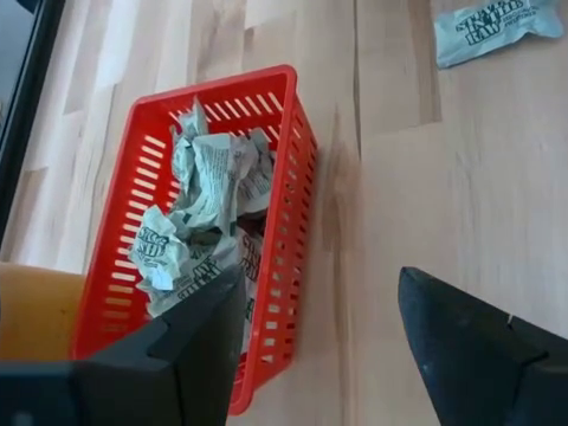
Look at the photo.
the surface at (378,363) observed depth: 17.6 centimetres.
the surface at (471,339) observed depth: 7.1 centimetres.
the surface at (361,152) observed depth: 21.2 centimetres.
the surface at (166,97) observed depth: 21.8 centimetres.
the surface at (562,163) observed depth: 16.3 centimetres.
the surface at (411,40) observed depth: 21.7 centimetres.
